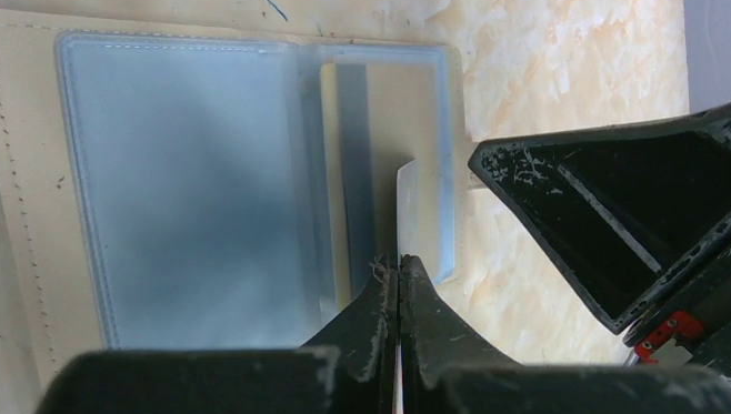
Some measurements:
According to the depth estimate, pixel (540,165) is 159 millimeters from the camera.
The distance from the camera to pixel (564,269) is 151 millimeters.
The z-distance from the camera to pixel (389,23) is 178 millimeters.
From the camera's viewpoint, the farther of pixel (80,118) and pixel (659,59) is pixel (659,59).
